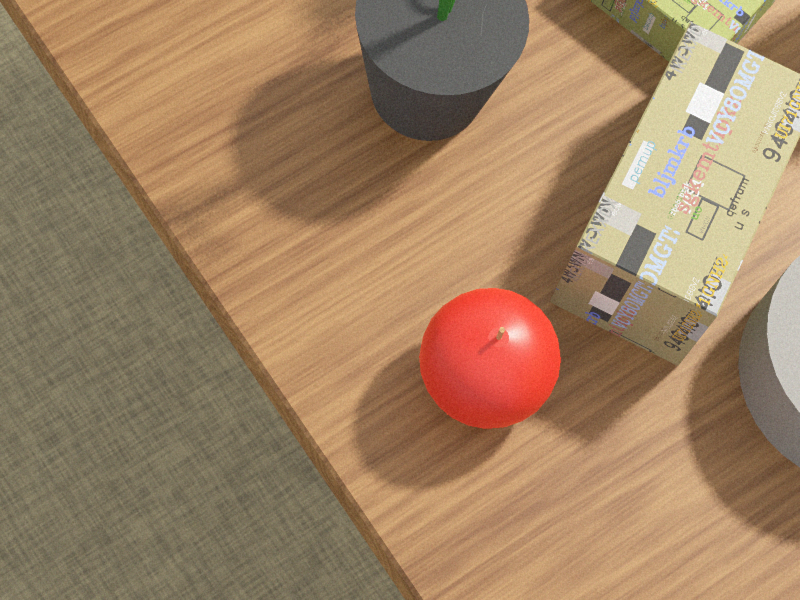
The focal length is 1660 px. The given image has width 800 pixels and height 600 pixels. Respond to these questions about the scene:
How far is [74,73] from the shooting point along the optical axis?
82.9 centimetres

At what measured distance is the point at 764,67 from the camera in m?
0.780

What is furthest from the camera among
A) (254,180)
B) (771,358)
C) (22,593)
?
(22,593)

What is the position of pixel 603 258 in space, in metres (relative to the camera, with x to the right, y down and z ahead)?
(0.091, -0.019, 0.739)

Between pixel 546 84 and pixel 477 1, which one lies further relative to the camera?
pixel 546 84

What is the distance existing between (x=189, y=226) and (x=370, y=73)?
0.115 m

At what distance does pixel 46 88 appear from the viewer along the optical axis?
1538mm

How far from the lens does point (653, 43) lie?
33.73 inches

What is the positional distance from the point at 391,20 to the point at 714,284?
192 mm

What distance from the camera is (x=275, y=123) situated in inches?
32.63

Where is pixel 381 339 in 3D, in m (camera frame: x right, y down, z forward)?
(-0.009, 0.019, 0.794)

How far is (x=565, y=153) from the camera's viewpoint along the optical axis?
0.837 meters

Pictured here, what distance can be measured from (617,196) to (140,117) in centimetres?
24.3

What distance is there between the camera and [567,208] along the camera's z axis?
2.711 ft

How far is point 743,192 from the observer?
75.6 centimetres

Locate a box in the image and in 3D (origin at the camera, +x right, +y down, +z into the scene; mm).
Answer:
[685,197], at (130, -47, 753)

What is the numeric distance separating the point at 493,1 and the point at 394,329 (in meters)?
0.162

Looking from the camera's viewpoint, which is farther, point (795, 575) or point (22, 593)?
point (22, 593)
